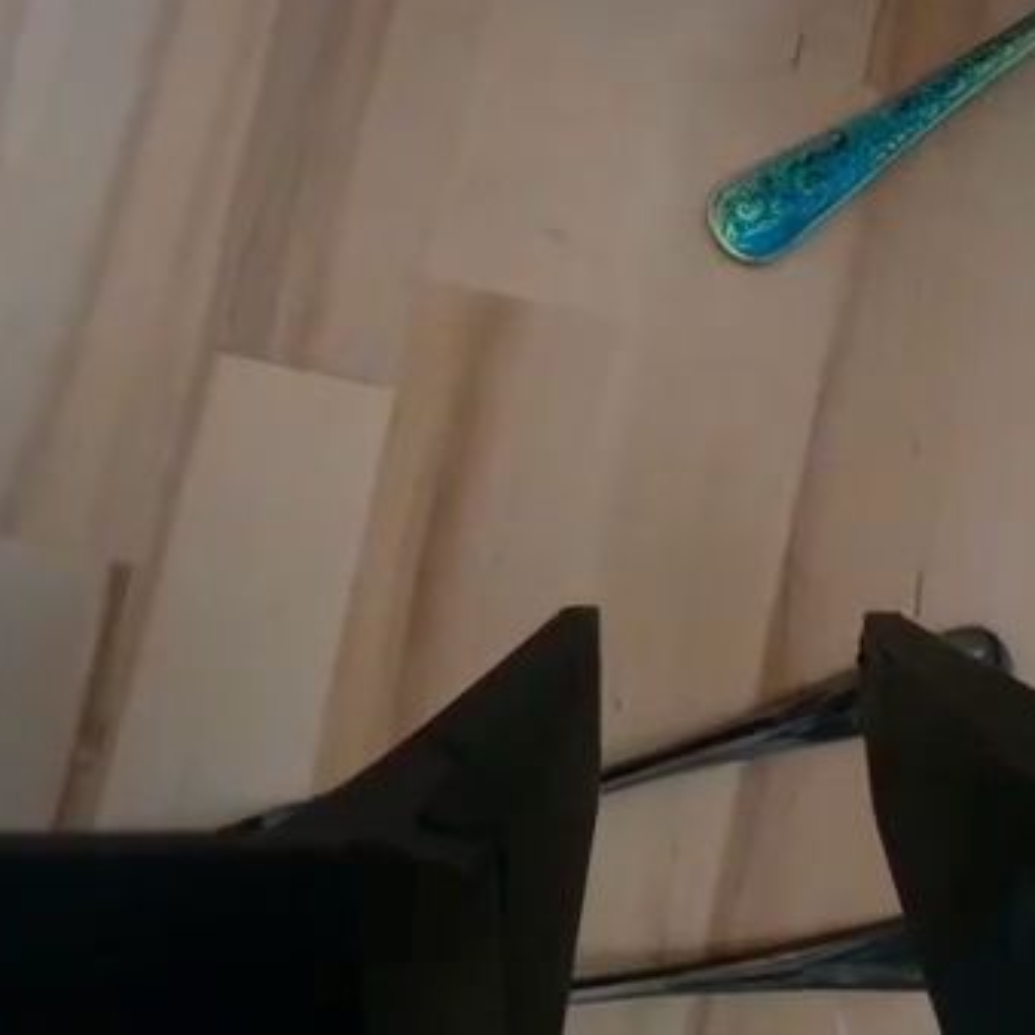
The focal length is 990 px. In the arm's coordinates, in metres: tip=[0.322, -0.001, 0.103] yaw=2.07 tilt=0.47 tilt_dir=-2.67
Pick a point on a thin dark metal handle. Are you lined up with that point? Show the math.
Thin dark metal handle: at (810, 719)
Where the gripper would land: (705, 643)
Offset right in the image ~ 0.023 m
Offset up in the image ~ -0.017 m
Image right, in the arm's axes = (cos(yaw), sin(yaw)) = (cos(2.07), sin(2.07)) = (-0.479, 0.878)
Image up, in the arm's axes = (-sin(yaw), cos(yaw)) = (-0.878, -0.479)
Move = offset right * image right + offset up * image up = 0.023 * (-0.479, 0.878) + (-0.017) * (-0.878, -0.479) = (0.004, 0.028) m
Target = tip + move = (0.322, -0.001) + (0.004, 0.028) = (0.326, 0.027) m
Distance to move = sqrt(0.004**2 + 0.028**2) = 0.028 m
Lined up (within 0.02 m)? 0.028 >= 0.02, so no
